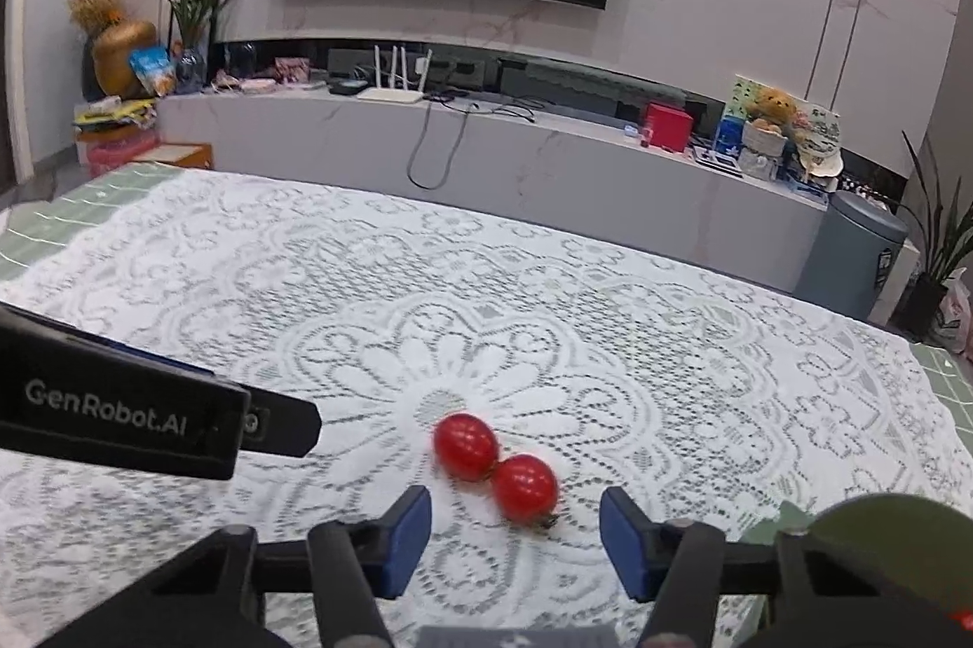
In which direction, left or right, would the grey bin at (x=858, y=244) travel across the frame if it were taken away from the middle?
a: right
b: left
a: right
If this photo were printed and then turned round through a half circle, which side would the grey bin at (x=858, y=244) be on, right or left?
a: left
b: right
a: left
